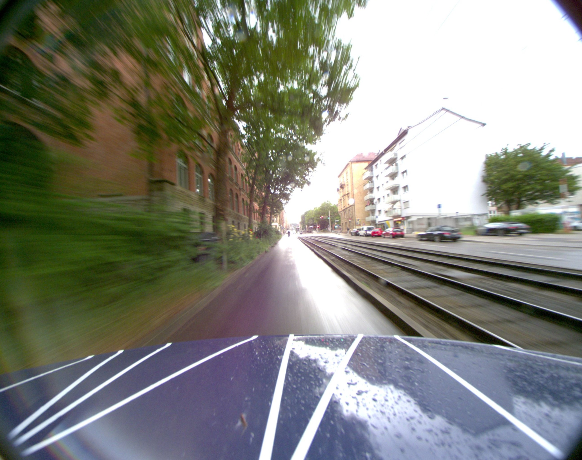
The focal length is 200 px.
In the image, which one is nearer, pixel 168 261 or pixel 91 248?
pixel 91 248

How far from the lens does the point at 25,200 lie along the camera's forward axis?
2.54 metres

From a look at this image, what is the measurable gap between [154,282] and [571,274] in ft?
33.2

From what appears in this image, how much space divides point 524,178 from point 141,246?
4463cm

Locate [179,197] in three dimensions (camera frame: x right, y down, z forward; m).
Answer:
(-7.90, -2.44, 14.29)

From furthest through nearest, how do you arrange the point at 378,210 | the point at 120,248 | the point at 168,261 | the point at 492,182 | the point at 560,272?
the point at 378,210 → the point at 492,182 → the point at 560,272 → the point at 168,261 → the point at 120,248

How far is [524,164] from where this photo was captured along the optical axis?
29127 millimetres

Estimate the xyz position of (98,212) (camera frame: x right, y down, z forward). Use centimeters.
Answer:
(-311, -32, 329)

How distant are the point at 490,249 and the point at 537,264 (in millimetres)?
5609

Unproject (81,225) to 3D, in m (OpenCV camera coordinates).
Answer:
(-2.95, -0.09, 2.86)

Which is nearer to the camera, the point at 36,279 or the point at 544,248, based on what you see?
the point at 36,279

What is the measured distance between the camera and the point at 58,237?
8.87 ft

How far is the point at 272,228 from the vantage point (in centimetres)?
2082

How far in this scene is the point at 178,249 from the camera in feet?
16.9

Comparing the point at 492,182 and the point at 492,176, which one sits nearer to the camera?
the point at 492,176

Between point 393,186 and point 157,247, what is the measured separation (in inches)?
1700

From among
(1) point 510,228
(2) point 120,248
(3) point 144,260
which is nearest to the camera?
(2) point 120,248

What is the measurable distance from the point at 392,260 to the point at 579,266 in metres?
5.38

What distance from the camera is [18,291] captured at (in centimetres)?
194

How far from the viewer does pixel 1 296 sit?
194 centimetres

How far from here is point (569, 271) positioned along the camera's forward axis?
575 centimetres

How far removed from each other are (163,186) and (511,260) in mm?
17196

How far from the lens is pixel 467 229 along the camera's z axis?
26677 mm
